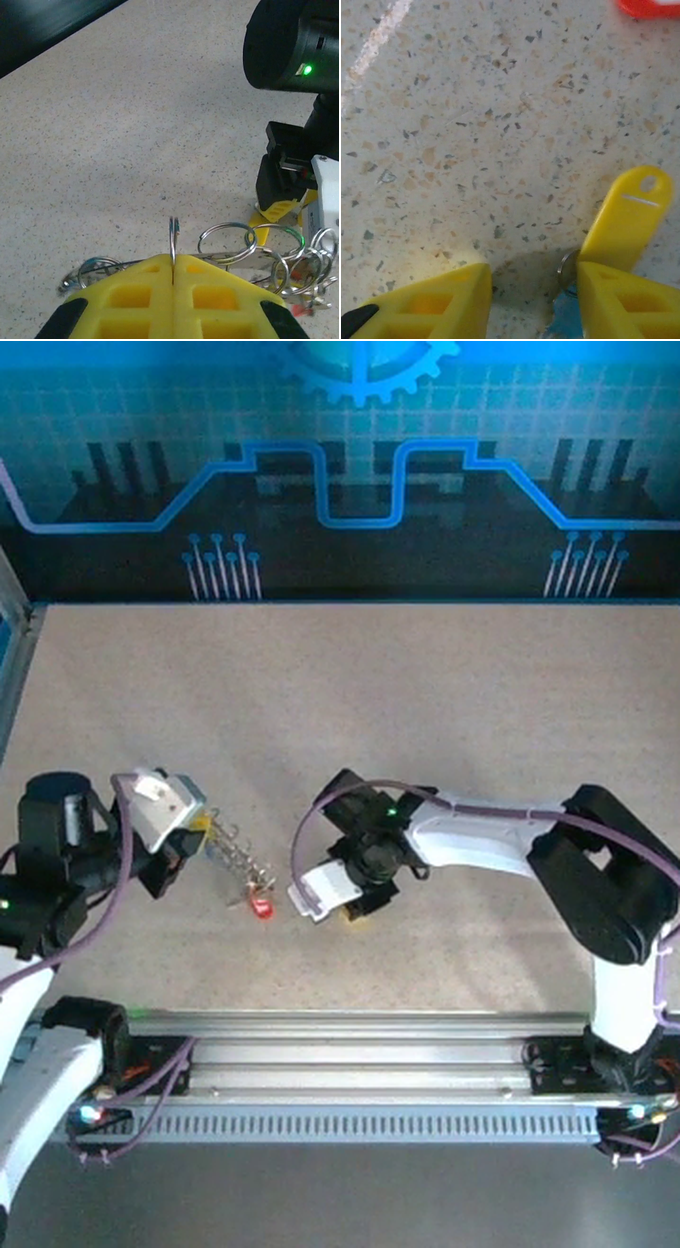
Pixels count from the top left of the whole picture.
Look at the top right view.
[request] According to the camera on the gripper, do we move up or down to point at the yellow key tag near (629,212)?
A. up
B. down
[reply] A.
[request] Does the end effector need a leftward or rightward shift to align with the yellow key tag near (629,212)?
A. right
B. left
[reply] A.
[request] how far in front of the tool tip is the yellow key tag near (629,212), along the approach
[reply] 0.8 cm
